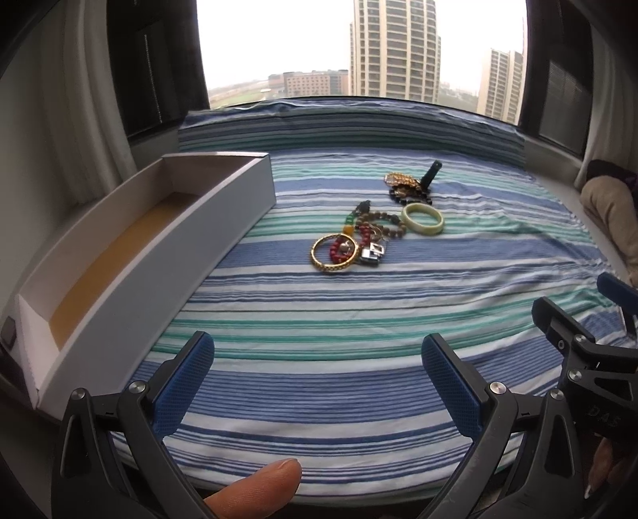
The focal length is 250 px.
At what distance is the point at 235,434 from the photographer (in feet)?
0.58

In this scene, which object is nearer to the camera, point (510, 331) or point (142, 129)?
point (510, 331)

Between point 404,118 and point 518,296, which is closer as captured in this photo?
point 518,296

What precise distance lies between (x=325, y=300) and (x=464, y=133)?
711 mm

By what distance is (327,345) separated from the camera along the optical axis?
0.25m

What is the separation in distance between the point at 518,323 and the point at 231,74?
999mm

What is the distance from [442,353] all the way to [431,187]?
0.47 metres

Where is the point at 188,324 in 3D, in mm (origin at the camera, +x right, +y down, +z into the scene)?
(-157, 73, 266)

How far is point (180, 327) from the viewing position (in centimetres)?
26.2

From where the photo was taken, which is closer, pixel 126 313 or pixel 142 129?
pixel 126 313

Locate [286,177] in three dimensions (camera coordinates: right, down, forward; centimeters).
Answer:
(-6.5, -19.2, 51.7)

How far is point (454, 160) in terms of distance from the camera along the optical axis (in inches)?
23.13

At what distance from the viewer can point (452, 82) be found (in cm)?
60.9

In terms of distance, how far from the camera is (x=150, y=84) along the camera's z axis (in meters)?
0.57

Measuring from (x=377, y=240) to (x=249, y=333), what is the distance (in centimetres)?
22.0

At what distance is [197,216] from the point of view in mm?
272

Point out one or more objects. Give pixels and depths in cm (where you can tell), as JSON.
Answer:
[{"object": "long white open box", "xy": [132, 256]}, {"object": "silver charm", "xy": [373, 252], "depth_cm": 32.6}, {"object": "pale green jade bangle", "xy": [424, 218]}, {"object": "gold bangle", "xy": [333, 252]}]

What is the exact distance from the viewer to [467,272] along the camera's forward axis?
30.2 cm
